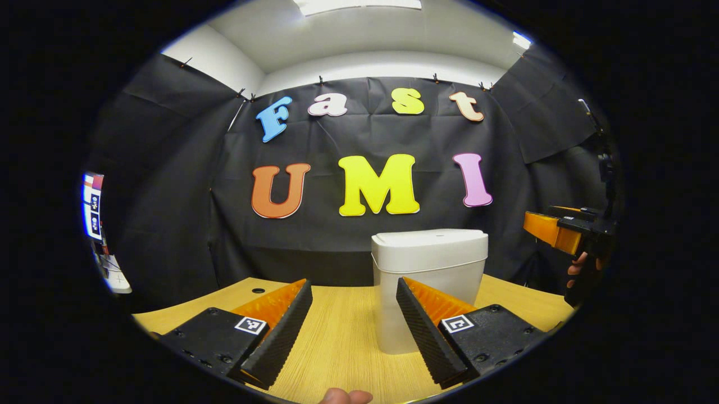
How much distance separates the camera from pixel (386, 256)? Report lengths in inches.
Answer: 9.0 in.
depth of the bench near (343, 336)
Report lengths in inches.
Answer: 11.8 in.
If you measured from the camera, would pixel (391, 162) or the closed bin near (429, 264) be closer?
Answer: The closed bin near (429, 264).
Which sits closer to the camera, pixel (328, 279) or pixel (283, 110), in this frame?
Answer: Pixel (328, 279).
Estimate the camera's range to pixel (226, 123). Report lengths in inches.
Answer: 29.4 in.
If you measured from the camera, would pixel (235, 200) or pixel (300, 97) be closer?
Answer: Pixel (235, 200).
